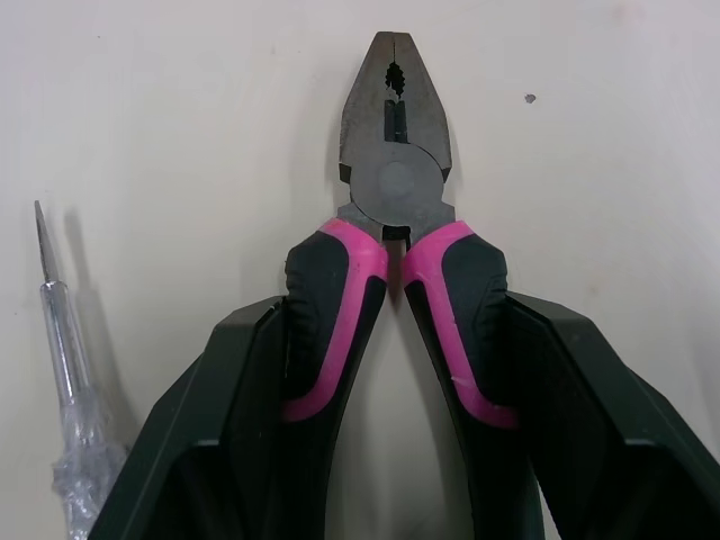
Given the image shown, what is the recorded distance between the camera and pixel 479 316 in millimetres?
87

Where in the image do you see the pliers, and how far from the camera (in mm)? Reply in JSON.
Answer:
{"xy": [394, 192], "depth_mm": 102}

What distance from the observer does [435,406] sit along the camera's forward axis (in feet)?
0.325

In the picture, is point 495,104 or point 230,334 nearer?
point 230,334

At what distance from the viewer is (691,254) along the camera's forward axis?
113mm

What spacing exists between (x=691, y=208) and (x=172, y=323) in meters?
0.141

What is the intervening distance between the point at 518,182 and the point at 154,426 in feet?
0.344

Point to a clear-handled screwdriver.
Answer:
[62,372]

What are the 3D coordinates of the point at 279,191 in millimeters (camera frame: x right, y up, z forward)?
(-21, 22, 122)

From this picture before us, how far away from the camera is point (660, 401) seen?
0.061 metres

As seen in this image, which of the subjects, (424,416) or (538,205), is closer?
(424,416)

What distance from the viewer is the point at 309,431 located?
3.30 inches

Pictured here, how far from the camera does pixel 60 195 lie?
0.405ft

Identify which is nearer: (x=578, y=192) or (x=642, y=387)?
(x=642, y=387)

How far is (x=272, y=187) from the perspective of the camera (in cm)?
12.3

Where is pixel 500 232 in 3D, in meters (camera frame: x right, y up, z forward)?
(0.038, 0.010, 0.115)

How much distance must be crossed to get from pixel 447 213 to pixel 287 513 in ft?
0.229

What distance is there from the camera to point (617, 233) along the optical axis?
4.56 inches

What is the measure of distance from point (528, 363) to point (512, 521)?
28mm
